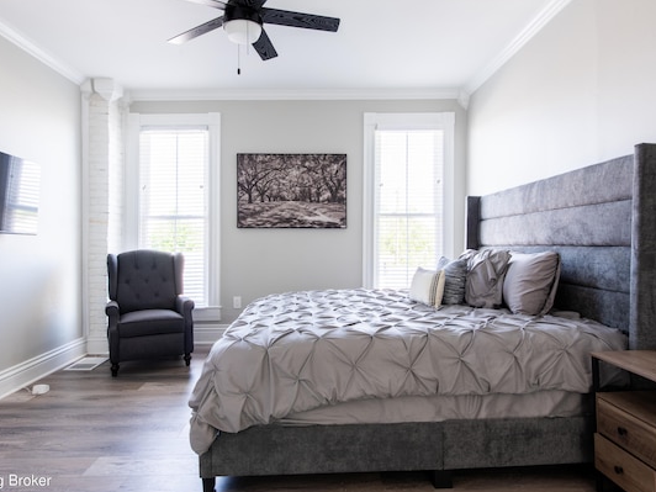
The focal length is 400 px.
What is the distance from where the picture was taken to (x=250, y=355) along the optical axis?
180 cm

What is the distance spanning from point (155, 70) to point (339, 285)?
294 centimetres

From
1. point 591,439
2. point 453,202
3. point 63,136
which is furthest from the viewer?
point 453,202

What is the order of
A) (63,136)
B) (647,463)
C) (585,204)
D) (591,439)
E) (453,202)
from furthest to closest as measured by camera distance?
(453,202) → (63,136) → (585,204) → (591,439) → (647,463)

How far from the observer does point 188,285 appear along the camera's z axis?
174 inches

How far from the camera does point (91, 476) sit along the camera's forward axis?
6.36 feet

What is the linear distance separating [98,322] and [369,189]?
10.7 feet

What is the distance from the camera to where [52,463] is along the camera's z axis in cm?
205

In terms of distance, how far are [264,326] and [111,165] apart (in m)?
3.11

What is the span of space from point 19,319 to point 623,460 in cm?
404

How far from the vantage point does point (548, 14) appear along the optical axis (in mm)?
2945

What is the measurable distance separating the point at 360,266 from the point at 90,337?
9.82 feet

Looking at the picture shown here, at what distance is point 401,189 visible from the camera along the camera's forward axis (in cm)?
455

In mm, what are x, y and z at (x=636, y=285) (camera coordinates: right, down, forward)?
(1470, 187, 1975)

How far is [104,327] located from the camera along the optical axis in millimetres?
4095

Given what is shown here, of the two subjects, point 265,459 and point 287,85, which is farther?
point 287,85

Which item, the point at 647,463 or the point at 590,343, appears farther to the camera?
the point at 590,343

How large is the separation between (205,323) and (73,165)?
2.14 m

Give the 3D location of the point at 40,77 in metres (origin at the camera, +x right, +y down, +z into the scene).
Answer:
(-2.58, -1.51, 3.39)

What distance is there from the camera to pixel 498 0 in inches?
112

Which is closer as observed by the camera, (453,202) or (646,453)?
(646,453)

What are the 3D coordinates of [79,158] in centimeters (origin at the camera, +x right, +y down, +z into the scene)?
(-260, -92, 399)

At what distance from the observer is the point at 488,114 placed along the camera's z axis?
13.1ft
